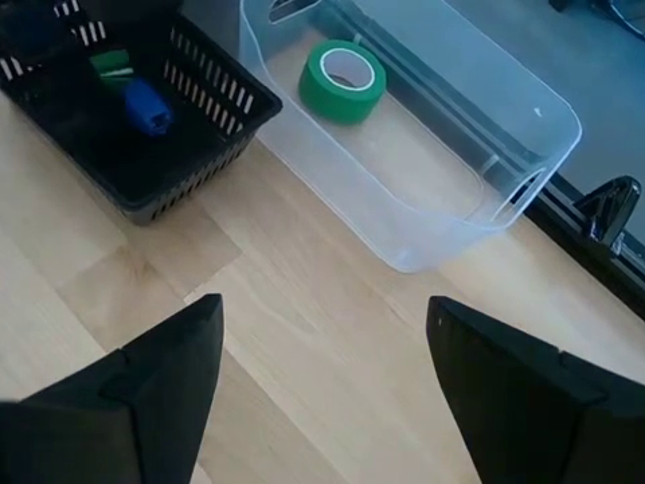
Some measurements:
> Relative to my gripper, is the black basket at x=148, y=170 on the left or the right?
left
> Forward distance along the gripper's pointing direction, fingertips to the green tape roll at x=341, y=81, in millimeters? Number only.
264
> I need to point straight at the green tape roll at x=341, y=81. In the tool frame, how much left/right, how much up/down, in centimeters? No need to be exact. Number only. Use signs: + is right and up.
[+3, +5]
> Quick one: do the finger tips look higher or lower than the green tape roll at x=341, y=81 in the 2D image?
lower
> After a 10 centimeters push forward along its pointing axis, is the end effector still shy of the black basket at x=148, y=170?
yes
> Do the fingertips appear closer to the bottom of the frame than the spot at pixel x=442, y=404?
no
